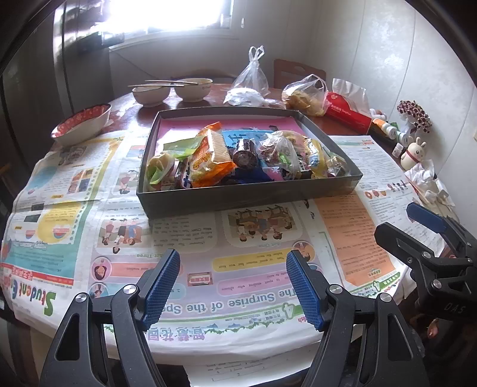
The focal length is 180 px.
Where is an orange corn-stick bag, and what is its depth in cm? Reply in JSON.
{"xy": [211, 161], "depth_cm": 18.3}
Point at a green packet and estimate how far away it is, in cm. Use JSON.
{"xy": [179, 149], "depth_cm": 23.3}
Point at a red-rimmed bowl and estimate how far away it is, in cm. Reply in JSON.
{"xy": [85, 125], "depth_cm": 25.9}
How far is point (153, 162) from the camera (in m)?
0.195
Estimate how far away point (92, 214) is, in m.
0.182
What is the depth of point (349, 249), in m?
0.189
